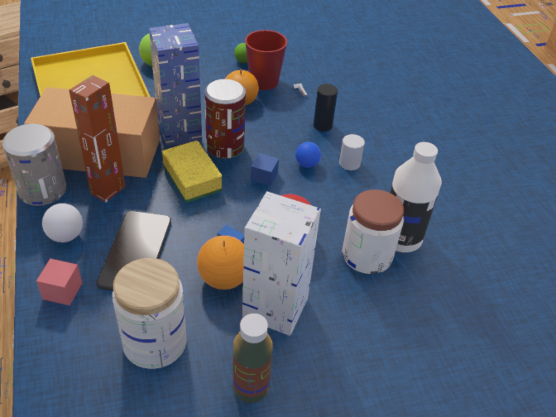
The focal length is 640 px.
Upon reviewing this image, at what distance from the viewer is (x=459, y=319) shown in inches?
34.71

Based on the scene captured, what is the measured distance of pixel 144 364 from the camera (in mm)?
788

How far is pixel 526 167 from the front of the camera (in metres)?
1.117

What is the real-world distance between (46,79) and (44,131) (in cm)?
32.3

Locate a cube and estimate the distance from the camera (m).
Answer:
(59, 281), 0.837 m

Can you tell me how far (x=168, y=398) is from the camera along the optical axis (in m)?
0.773

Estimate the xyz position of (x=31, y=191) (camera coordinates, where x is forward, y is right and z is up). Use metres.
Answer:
(0.960, -0.374, 0.026)

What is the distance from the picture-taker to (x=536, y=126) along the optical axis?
1.202 metres

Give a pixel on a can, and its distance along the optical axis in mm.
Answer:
(35, 164), 925 mm

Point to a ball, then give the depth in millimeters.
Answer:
[62, 222], 900 millimeters

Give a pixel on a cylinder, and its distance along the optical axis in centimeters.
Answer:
(352, 152), 105.8 centimeters

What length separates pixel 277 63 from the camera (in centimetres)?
119.7

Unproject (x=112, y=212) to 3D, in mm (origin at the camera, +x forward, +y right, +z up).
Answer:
(987, -258, -6)

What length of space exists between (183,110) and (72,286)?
1.178 feet

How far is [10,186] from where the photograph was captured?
2.317m

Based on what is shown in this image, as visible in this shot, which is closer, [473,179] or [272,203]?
[272,203]

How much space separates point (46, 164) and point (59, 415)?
37.4 cm

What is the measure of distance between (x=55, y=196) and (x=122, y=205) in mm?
103

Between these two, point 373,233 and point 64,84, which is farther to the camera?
point 64,84

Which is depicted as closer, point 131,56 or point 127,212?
point 127,212

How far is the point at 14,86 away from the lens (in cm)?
219.0
